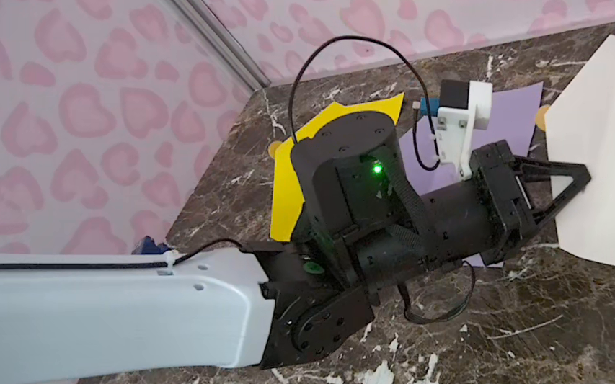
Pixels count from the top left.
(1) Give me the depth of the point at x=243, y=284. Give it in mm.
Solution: It's about 310 mm away.
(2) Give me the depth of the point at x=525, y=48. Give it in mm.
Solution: It's about 561 mm away.
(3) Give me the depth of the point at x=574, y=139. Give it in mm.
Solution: It's about 402 mm away.
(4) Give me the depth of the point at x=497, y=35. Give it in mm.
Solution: It's about 633 mm away.
